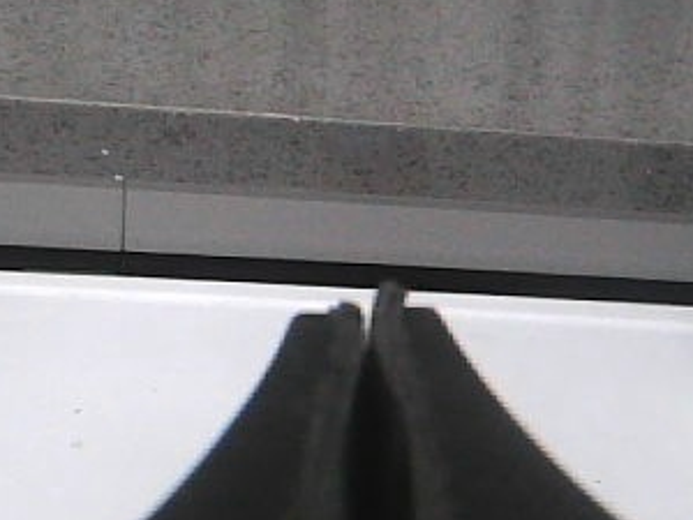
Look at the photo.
Along the camera's viewing axis, the spot at pixel x=622, y=227 is 22 in out.
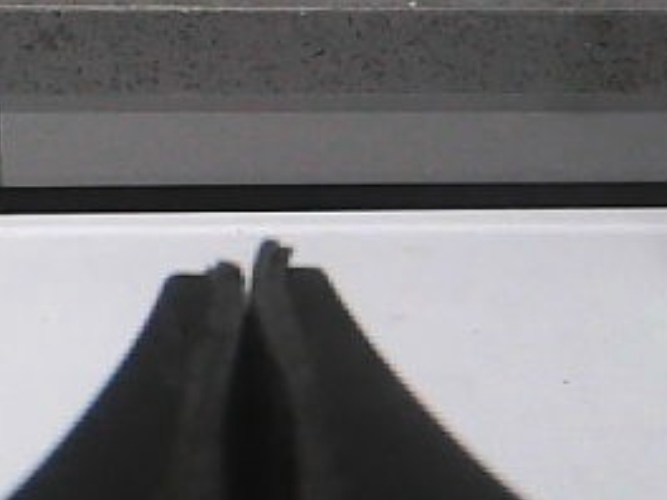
Along the camera's viewing axis, the spot at pixel x=430, y=382 is 18 in out.
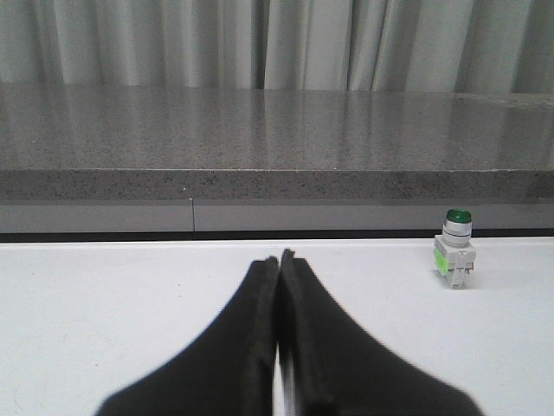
Along the camera's viewing axis, the spot at pixel x=31, y=205 is 20 in out.
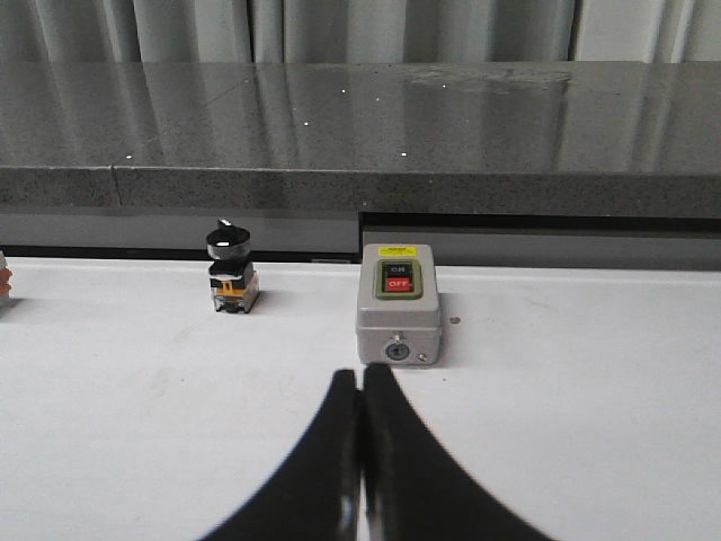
Along the camera's viewing axis, the spot at pixel x=181, y=233 is 21 in out.
